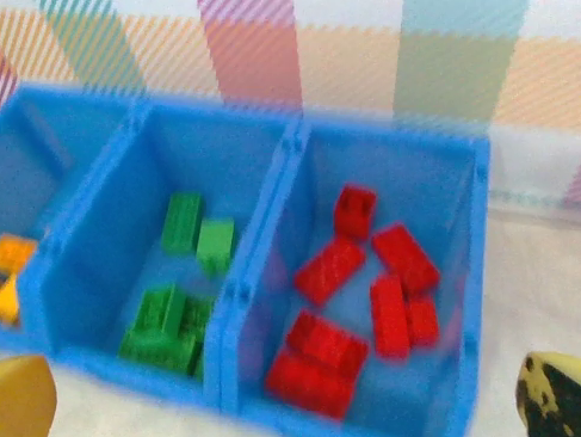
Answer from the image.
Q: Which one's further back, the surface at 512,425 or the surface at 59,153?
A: surface at 59,153
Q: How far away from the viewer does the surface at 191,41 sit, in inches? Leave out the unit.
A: 17.1
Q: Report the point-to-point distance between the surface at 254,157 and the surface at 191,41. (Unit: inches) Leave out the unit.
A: 4.9
